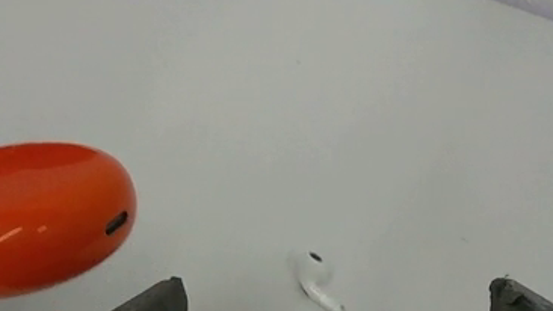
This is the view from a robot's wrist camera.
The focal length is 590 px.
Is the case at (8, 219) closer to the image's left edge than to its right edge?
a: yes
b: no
a

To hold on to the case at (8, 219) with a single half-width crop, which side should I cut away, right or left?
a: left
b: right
b

